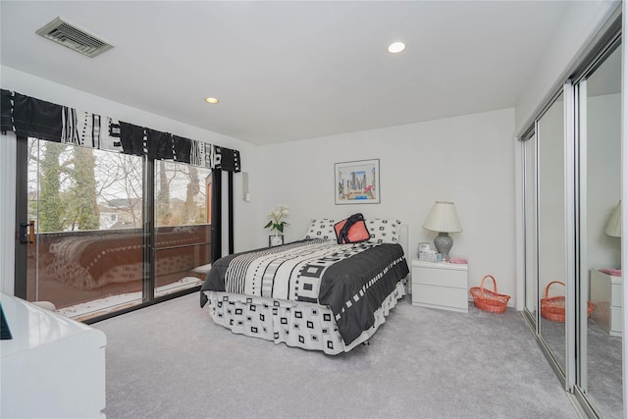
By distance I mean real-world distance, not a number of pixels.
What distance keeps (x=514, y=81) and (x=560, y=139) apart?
1.08 meters

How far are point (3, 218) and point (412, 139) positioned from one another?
4297 millimetres

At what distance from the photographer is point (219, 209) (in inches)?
173

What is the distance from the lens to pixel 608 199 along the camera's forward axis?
138cm

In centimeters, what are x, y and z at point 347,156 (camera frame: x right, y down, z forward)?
(52, -81, 442)

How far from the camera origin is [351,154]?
14.4ft

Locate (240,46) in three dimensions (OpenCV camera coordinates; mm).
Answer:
(-534, -1189, 2121)

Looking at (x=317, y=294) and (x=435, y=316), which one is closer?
(x=317, y=294)

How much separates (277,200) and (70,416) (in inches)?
175

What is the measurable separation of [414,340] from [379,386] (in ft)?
2.52

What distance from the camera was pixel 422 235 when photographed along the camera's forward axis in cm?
389

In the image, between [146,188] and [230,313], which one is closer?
[230,313]

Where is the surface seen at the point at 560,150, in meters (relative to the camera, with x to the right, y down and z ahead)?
(1.65, -0.39, 1.95)

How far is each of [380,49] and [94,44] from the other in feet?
6.75

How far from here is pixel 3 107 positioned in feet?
7.52

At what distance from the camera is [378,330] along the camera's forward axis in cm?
270

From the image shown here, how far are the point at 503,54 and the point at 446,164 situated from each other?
1636 mm

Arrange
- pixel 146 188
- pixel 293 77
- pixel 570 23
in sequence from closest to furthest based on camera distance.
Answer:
1. pixel 570 23
2. pixel 293 77
3. pixel 146 188

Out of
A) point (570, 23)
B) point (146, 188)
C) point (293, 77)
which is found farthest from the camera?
point (146, 188)

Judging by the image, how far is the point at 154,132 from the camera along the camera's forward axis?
11.2 feet

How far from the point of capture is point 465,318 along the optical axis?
2982 millimetres

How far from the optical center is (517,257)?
10.5 ft

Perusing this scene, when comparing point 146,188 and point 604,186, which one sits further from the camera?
point 146,188
